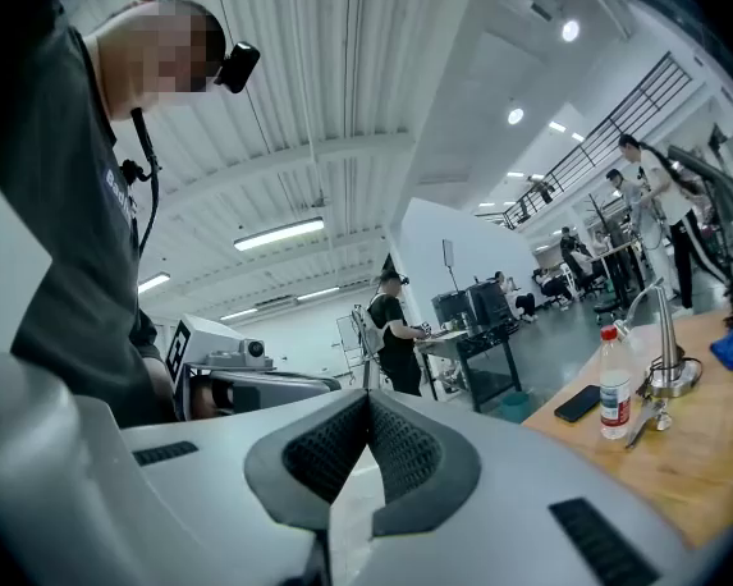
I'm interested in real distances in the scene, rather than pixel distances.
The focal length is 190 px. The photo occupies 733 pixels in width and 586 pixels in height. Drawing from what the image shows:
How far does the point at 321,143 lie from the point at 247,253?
2.366 meters

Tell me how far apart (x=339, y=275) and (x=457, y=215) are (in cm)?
308.6

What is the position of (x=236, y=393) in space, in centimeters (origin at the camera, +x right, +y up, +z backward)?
(-9.9, -7.4, -11.9)

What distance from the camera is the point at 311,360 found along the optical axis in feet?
15.069

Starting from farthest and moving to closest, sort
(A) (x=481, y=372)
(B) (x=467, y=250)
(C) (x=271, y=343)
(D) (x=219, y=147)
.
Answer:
(C) (x=271, y=343), (B) (x=467, y=250), (A) (x=481, y=372), (D) (x=219, y=147)

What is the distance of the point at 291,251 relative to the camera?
345.0 centimetres

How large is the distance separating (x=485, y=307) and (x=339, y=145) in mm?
3195

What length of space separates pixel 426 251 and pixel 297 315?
3444mm

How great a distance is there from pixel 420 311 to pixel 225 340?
122.49 inches

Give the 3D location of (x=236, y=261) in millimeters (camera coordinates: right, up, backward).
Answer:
(-2412, 591, -3192)

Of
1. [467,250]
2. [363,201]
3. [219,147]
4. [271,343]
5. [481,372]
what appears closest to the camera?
[219,147]

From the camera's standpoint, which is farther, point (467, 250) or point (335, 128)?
point (467, 250)

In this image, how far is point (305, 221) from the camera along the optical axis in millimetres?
2327

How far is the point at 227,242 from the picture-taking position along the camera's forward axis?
8.460 ft

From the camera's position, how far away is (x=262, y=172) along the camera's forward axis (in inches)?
59.29

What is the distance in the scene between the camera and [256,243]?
2352 mm

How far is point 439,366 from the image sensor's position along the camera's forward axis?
2247mm

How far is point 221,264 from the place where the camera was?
308.4 cm

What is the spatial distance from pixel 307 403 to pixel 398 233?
352.0cm

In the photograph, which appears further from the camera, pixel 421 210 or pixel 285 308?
pixel 285 308

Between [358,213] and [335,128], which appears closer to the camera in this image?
[335,128]

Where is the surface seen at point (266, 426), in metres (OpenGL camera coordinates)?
(-0.039, -0.051, -0.060)

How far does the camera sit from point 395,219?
303.5 centimetres
